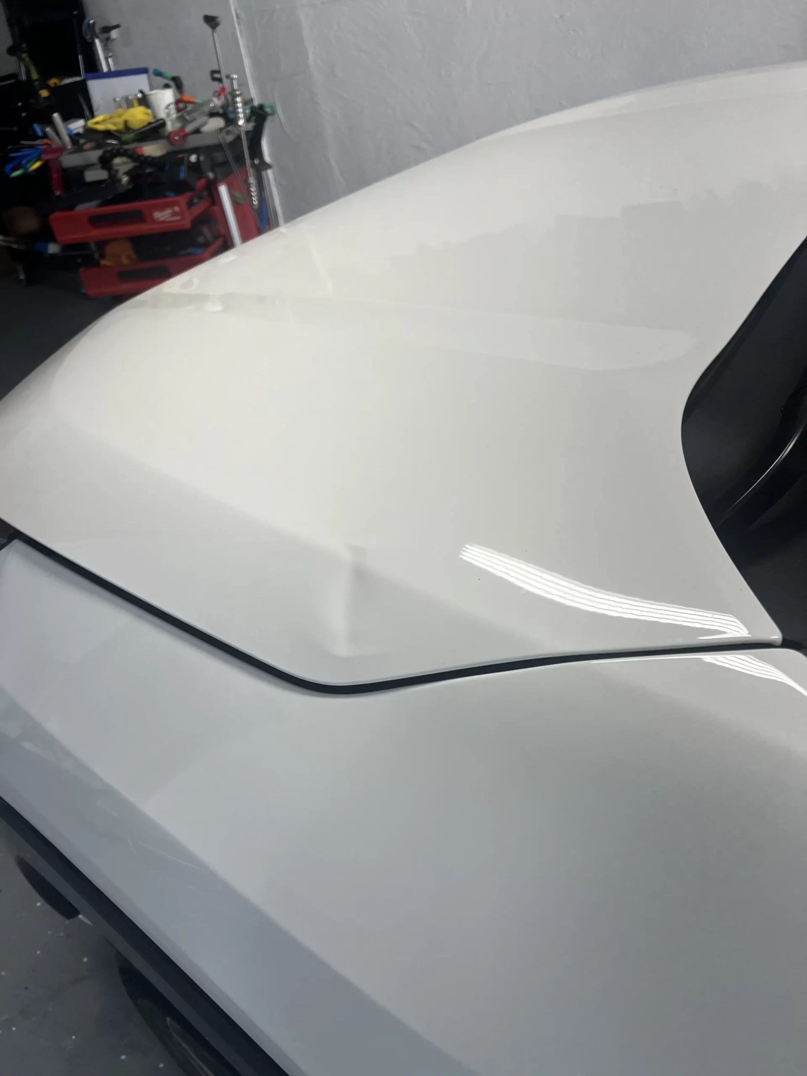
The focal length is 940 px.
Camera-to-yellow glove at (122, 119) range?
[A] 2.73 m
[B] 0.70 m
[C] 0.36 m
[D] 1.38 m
[A] 2.73 m
